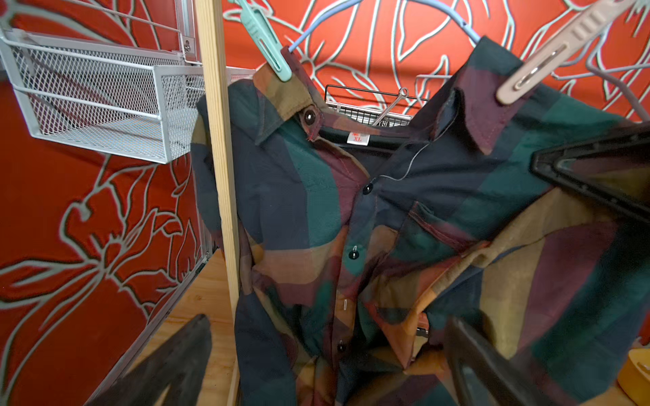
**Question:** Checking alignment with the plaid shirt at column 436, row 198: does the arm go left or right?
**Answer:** Right.

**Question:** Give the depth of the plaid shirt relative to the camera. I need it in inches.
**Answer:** 8.6 inches.

